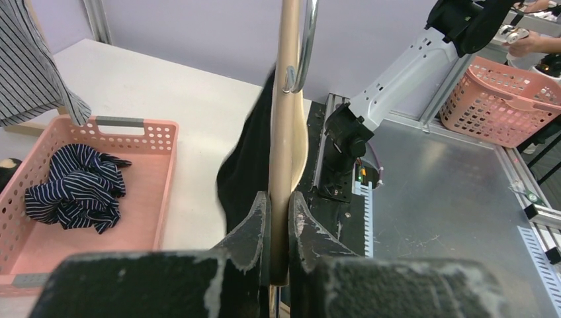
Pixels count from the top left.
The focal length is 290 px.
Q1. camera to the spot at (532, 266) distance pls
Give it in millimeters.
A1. approx. 565 millimetres

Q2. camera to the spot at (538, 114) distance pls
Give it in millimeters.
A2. approx. 759 millimetres

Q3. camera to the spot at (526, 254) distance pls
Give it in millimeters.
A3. approx. 582 millimetres

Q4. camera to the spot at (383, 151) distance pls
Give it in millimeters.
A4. approx. 735 millimetres

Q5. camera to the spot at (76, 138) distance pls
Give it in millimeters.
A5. approx. 524 millimetres

